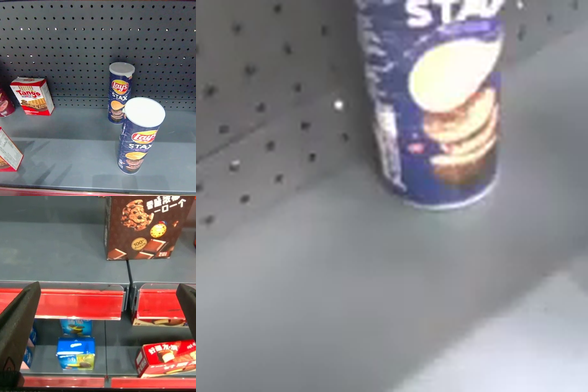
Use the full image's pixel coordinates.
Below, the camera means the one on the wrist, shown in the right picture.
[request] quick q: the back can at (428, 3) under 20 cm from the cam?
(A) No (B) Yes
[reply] (A)
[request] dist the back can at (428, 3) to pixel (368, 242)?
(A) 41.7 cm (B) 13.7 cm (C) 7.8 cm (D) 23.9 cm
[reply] (B)
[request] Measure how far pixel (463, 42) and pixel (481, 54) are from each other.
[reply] 1.5 cm
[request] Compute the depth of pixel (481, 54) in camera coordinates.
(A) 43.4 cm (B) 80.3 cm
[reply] (A)
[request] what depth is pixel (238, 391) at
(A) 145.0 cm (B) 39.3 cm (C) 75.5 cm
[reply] (B)
